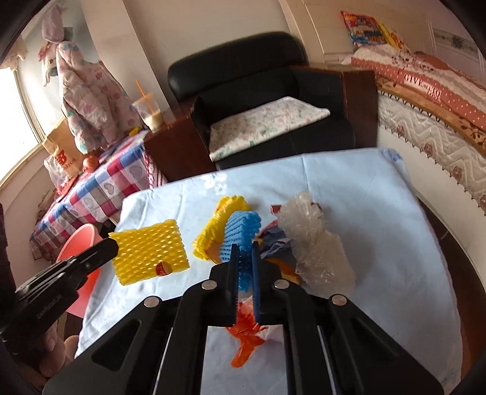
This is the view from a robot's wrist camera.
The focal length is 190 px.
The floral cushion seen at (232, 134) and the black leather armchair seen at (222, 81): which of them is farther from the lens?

the black leather armchair

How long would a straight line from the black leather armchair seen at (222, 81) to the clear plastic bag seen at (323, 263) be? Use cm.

103.8cm

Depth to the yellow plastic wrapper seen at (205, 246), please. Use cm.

21.2cm

